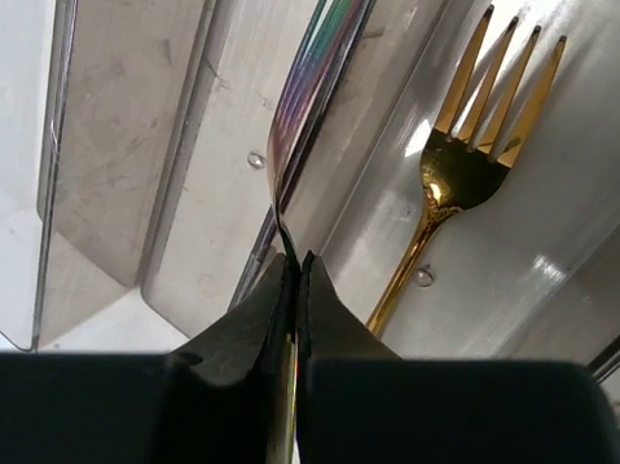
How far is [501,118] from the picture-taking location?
0.485 ft

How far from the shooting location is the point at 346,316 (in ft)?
0.325

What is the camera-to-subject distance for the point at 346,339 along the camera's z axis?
0.086m

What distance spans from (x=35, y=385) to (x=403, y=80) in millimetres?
147

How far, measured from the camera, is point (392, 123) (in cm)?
16.7

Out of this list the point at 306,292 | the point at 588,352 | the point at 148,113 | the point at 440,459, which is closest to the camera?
the point at 440,459

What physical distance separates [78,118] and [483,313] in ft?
0.493

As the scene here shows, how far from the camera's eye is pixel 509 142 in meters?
0.149

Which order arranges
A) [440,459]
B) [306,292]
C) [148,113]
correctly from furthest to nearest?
[148,113] > [306,292] > [440,459]

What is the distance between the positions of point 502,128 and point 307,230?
84mm

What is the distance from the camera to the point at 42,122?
0.253 metres

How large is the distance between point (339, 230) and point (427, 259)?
35 mm

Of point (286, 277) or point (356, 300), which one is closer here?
point (286, 277)

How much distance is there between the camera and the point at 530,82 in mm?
141

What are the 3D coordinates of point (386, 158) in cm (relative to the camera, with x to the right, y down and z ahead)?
(2.6, -2.5, 17.3)

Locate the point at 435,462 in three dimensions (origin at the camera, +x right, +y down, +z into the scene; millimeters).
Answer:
(7, 14, 30)

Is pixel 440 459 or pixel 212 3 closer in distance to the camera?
pixel 440 459

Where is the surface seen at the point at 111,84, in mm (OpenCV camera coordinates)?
(-65, -48, 165)

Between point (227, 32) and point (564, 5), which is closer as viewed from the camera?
point (564, 5)

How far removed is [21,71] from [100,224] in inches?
3.60

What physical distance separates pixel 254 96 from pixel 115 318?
145 millimetres

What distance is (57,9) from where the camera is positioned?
21.8 centimetres

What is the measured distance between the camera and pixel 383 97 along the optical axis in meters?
0.165
